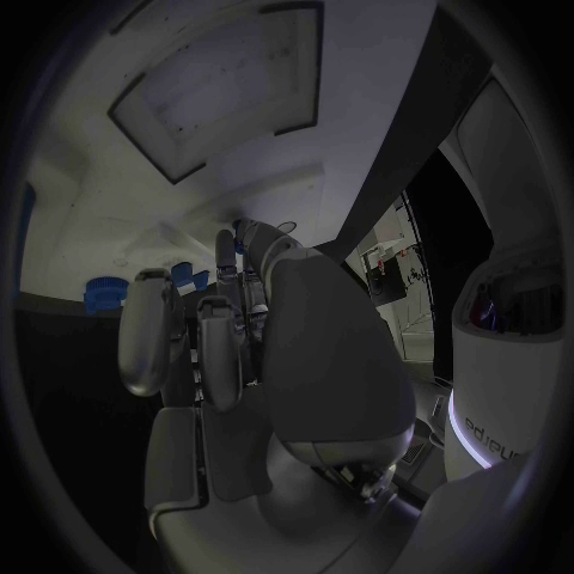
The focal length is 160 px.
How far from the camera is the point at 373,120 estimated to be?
2.79 inches

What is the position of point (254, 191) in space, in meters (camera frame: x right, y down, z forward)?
(-0.020, -0.051, 0.101)

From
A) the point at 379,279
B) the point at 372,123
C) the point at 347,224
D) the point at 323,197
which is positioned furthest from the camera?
the point at 379,279

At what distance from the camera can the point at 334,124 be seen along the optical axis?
0.236 ft

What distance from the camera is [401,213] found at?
231.0 centimetres

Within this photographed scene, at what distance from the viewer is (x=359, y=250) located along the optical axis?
1.487 metres

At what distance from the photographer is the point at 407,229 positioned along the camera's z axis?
7.415 feet

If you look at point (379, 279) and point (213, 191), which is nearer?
point (213, 191)

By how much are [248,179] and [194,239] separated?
6.9 centimetres

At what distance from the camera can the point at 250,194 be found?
0.102 meters

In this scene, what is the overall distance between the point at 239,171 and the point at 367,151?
0.313 feet

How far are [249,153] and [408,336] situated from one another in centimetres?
466.1

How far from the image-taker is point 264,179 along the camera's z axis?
9.7 cm

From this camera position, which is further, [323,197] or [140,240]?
[323,197]

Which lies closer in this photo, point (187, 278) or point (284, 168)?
point (284, 168)

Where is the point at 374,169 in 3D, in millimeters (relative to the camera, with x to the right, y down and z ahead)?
(85, -86, 119)

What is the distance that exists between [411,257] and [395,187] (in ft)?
12.669

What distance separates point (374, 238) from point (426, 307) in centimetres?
297.2

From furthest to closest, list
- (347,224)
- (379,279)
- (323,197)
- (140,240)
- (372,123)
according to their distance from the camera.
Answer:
(379,279) → (347,224) → (323,197) → (140,240) → (372,123)

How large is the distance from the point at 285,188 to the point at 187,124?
7.6 cm

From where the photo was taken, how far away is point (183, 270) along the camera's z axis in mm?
150

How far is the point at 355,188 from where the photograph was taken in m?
0.140

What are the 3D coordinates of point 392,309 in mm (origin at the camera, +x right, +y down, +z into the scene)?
(2756, 459, 3466)
